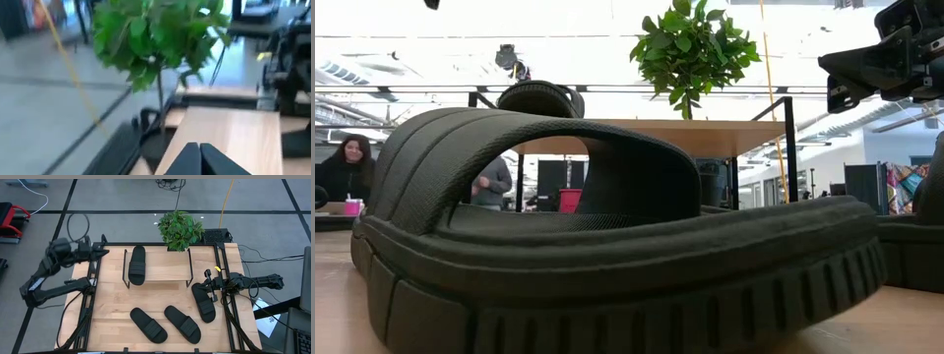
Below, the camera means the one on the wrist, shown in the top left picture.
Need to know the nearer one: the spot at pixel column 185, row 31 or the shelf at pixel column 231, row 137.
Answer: The spot at pixel column 185, row 31
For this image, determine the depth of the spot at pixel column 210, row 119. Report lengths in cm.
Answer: 56.8 centimetres
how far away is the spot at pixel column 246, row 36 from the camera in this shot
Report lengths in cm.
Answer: 127.5 centimetres
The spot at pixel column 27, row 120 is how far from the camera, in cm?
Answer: 280.5 centimetres
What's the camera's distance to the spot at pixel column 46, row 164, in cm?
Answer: 210.0 centimetres
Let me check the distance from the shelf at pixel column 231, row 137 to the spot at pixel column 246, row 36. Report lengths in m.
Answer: 0.898 metres
